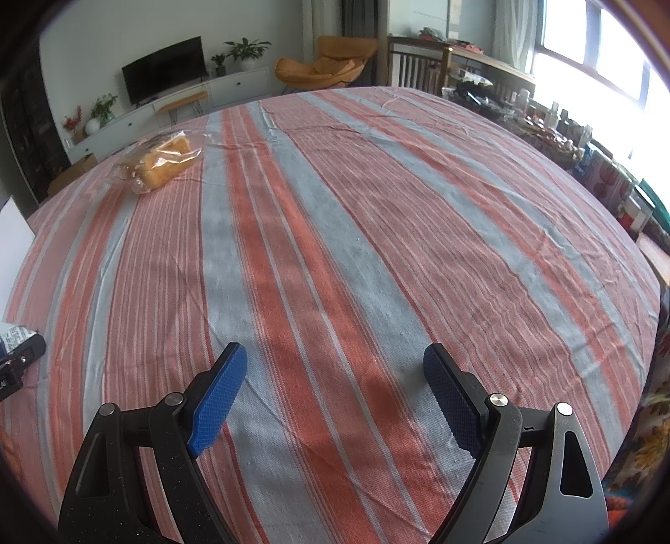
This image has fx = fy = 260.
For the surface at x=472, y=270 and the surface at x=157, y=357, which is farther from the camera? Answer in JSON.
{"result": "surface at x=472, y=270"}
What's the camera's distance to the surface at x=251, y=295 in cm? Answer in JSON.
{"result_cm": 14.4}
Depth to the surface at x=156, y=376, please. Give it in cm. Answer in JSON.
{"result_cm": 11.1}
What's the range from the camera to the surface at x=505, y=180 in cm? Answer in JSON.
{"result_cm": 23.1}
